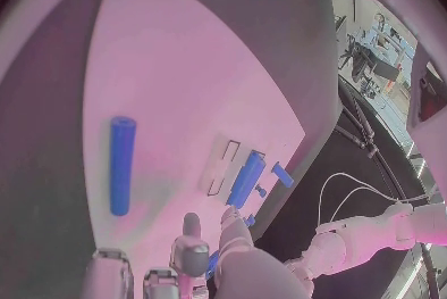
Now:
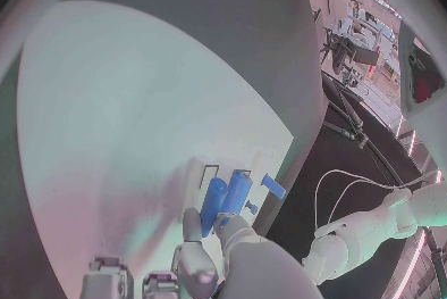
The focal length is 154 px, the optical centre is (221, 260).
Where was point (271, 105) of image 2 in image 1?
[289, 100]
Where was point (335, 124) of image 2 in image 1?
[347, 130]
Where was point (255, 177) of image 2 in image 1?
[268, 163]
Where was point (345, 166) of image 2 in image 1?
[352, 172]
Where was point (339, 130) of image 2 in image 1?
[350, 136]
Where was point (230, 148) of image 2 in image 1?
[250, 131]
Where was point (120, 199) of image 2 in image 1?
[158, 153]
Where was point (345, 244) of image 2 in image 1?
[344, 244]
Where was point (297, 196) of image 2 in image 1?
[303, 191]
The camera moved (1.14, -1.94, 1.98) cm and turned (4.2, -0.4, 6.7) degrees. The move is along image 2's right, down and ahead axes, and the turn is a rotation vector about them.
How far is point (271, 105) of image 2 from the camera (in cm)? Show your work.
Same point in image 1: (289, 100)
Lens distortion: too large to triangulate
Depth by eye ≈ 15.1 cm
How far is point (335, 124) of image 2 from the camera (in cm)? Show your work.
Same point in image 1: (347, 130)
Lens distortion: too large to triangulate
Depth by eye ≈ 49.2 cm
